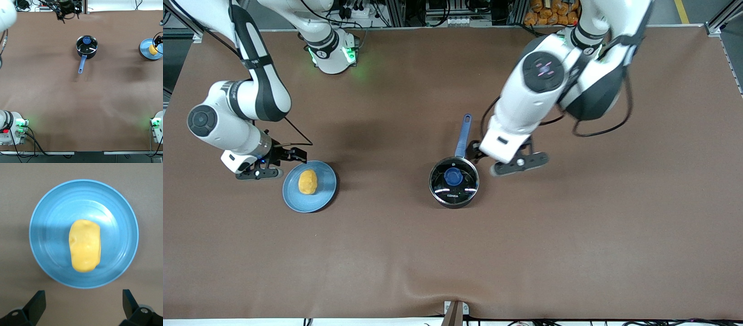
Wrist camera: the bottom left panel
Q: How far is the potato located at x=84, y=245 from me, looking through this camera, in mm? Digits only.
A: 210
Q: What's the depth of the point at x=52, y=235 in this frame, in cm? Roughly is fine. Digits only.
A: 26
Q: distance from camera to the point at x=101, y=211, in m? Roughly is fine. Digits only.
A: 0.24
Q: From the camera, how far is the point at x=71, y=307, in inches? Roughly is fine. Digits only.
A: 11
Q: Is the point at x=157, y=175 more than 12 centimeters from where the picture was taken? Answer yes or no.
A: Yes.
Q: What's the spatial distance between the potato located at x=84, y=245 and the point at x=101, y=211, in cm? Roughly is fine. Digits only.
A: 8
